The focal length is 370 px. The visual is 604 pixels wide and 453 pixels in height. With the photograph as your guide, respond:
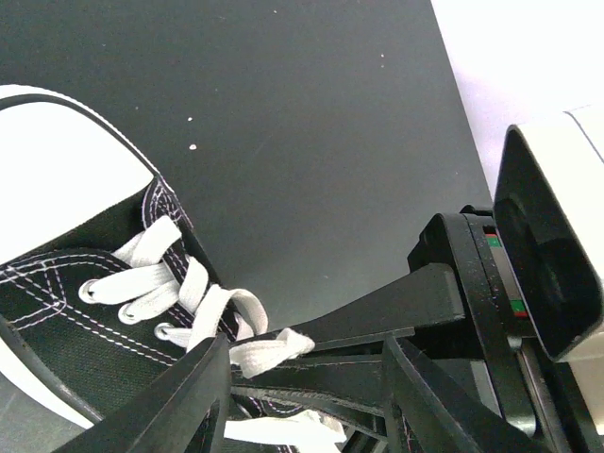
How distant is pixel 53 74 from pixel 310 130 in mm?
181

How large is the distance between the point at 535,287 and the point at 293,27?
288 mm

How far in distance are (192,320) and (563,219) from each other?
0.431 ft

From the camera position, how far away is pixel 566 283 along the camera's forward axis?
0.077 metres

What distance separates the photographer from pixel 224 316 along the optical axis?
15.6cm

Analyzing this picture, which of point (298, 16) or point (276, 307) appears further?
point (298, 16)

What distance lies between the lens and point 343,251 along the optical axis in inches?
12.23

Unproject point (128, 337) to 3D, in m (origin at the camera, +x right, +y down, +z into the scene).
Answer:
(-0.070, 0.043, 0.149)

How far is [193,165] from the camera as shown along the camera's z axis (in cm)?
22.0

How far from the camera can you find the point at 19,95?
0.420 ft

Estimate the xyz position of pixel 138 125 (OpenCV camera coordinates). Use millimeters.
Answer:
(-89, -56, 199)

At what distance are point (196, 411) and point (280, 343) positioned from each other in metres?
0.049

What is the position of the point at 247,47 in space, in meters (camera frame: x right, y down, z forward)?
(-0.040, -0.131, 0.266)

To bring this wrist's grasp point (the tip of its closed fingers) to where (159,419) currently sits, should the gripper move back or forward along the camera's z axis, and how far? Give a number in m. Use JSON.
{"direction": "back", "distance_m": 0.041}

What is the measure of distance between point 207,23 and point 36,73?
0.115m

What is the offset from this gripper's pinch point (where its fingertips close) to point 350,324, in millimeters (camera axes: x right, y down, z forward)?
(15, -3, 23)

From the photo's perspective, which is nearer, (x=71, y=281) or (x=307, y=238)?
(x=71, y=281)

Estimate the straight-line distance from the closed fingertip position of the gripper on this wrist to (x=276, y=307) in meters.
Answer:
0.157

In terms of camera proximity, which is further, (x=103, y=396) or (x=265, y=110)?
(x=265, y=110)

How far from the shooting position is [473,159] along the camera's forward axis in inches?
22.93

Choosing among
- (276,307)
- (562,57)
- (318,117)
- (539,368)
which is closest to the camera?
(539,368)

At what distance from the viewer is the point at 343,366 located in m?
0.110

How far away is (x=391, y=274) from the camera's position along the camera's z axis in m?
0.359

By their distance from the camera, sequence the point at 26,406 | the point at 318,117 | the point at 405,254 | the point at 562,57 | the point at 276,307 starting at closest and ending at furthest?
the point at 26,406
the point at 276,307
the point at 318,117
the point at 405,254
the point at 562,57

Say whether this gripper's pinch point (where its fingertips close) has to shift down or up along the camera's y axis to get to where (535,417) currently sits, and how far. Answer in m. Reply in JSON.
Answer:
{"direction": "down", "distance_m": 0.018}

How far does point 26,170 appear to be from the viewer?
126 mm

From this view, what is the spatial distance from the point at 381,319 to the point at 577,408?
5.5cm
